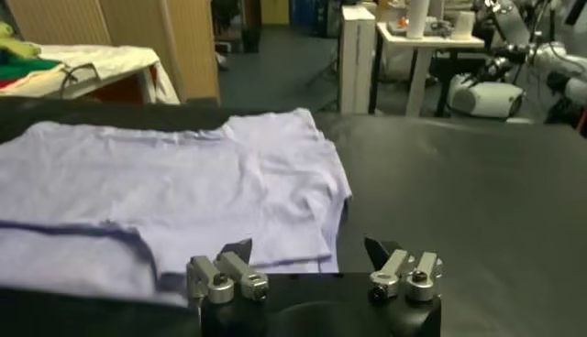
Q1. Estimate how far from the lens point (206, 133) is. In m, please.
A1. About 0.51 m.

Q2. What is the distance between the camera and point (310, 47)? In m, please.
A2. About 5.13 m.

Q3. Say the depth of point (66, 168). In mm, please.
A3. About 432 mm.

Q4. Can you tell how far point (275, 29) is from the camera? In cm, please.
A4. About 661 cm.

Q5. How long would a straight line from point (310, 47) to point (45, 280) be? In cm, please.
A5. About 538 cm.

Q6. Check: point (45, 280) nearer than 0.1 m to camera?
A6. No.

